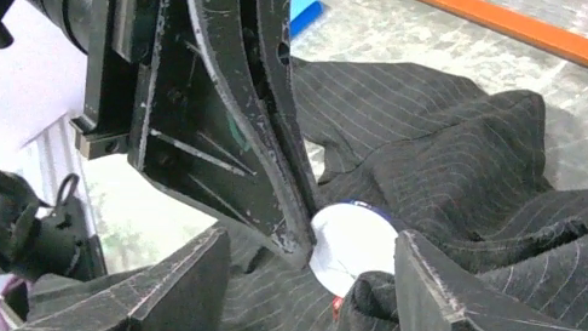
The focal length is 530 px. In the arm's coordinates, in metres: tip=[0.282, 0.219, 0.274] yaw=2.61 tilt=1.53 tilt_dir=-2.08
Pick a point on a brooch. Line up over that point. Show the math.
Brooch: at (355, 245)
Where the gripper would land: (374, 309)
Offset right in the picture ≈ -0.003 m
Offset up in the picture ≈ 0.020 m
Picture right, in the arm's axes = (cos(yaw), sin(yaw)) = (cos(2.61), sin(2.61)) = (-0.862, 0.507)
Picture up, in the arm's axes = (-sin(yaw), cos(yaw)) = (-0.507, -0.862)
Move = offset right · picture right + offset up · picture up = -0.003 · (-0.862, 0.507) + 0.020 · (-0.507, -0.862) = (-0.008, -0.019) m
Goal = tip + move = (0.282, 0.219) + (-0.008, -0.019) = (0.274, 0.200) m
Length of the move = √((-0.008)² + (-0.019)²) = 0.021 m
Lined up before the move (within 0.02 m)? 0.021 ≥ 0.02, so no
